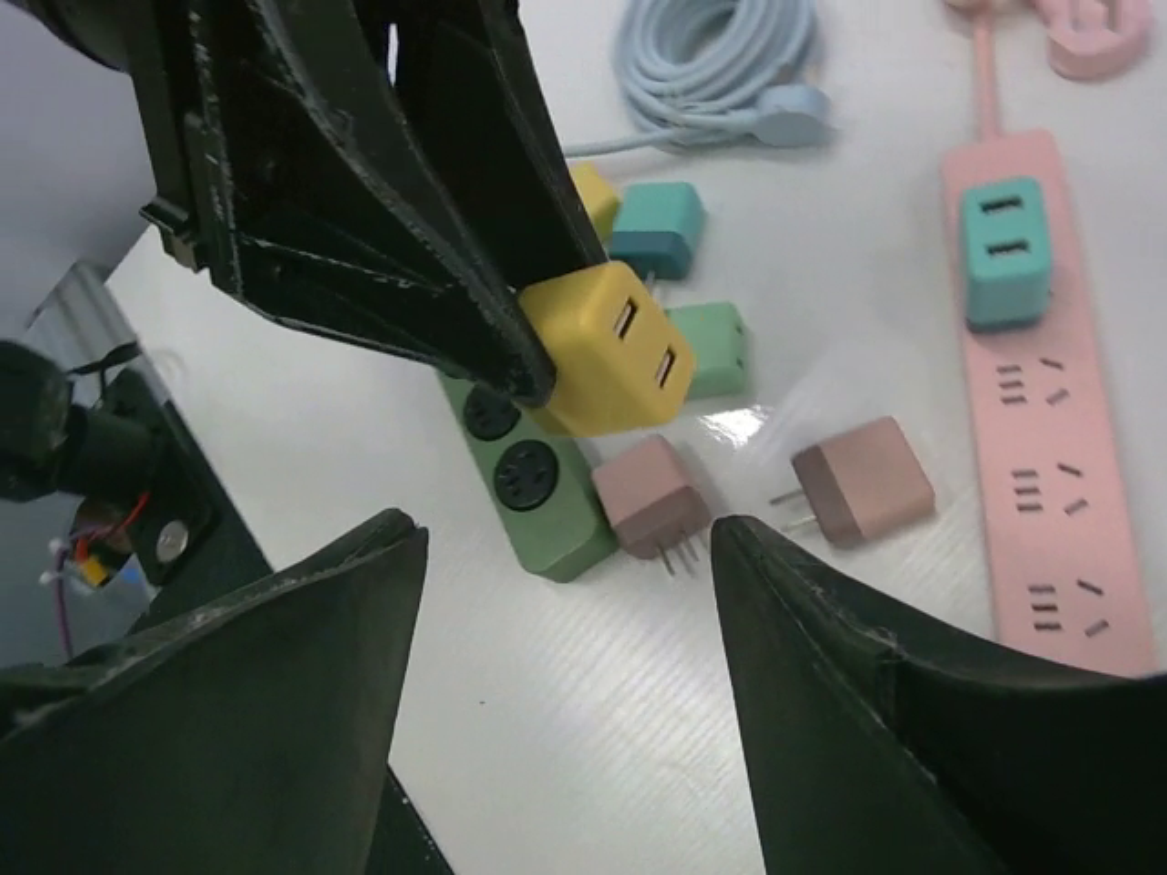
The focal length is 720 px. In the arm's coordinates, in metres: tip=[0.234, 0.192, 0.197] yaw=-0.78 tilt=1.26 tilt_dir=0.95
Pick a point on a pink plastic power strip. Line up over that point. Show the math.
Pink plastic power strip: at (1063, 560)
Spot straight below the gripper: (766, 611)
Offset right in the image: about 0.110 m
Offset up in the image: about 0.009 m
Image right, in the arm's axes = (cos(yaw), sin(yaw)) = (cos(-0.78), sin(-0.78)) = (0.711, -0.703)
Image up, in the arm's axes = (-sin(yaw), cos(yaw)) = (0.703, 0.711)
Move = offset right * image right + offset up * image up = 0.110 * (0.711, -0.703) + 0.009 * (0.703, 0.711) = (0.085, -0.071) m
Target = tip + move = (0.234, 0.192) + (0.085, -0.071) = (0.319, 0.121) m
Length of the move = sqrt(0.085^2 + (-0.071)^2) = 0.111 m
Lined up before the move (within 0.02 m)? 0.111 >= 0.02, so no
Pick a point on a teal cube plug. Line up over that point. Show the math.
Teal cube plug: at (659, 226)
Spot straight below the gripper: (766, 611)
Offset right in the image: about -0.034 m
Offset up in the image: about 0.193 m
Image right, in the arm's axes = (cos(yaw), sin(yaw)) = (cos(-0.78), sin(-0.78)) = (0.711, -0.703)
Image up, in the arm's axes = (-sin(yaw), cos(yaw)) = (0.703, 0.711)
Move = offset right * image right + offset up * image up = -0.034 * (0.711, -0.703) + 0.193 * (0.703, 0.711) = (0.112, 0.161) m
Target = tip + move = (0.234, 0.192) + (0.112, 0.161) = (0.346, 0.353) m
Length of the move = sqrt(0.112^2 + 0.161^2) = 0.196 m
Lined up before the move (within 0.02 m)? 0.196 >= 0.02, so no
